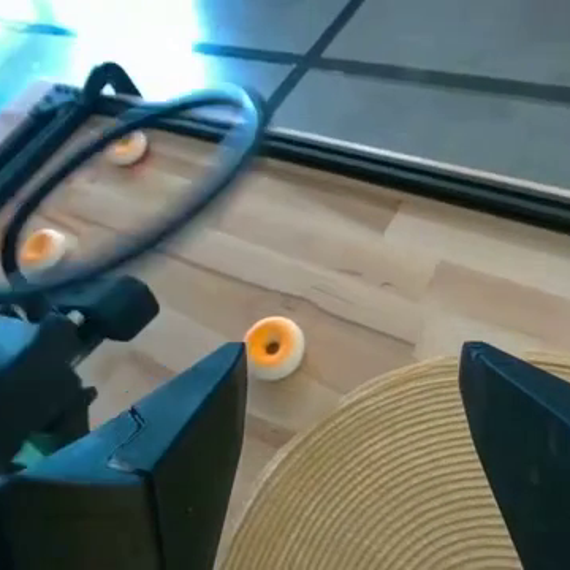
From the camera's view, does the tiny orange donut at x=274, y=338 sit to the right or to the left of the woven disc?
left
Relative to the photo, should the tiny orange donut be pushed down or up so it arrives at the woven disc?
down
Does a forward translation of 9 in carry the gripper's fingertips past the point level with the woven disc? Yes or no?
yes
